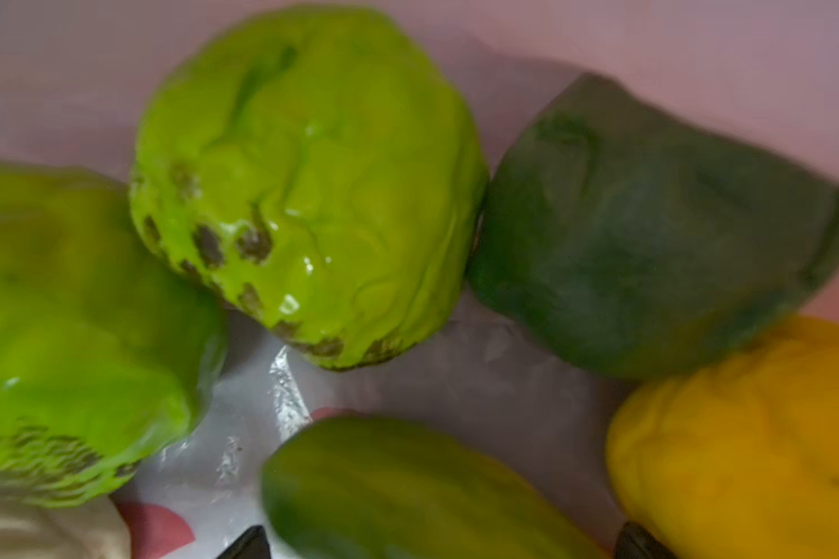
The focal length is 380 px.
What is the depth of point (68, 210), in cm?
7.8
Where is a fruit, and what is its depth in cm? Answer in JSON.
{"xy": [312, 176], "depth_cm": 6.3}
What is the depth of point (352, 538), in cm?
8.9
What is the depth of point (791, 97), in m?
0.117
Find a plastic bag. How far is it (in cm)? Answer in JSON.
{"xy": [25, 79], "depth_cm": 13.4}
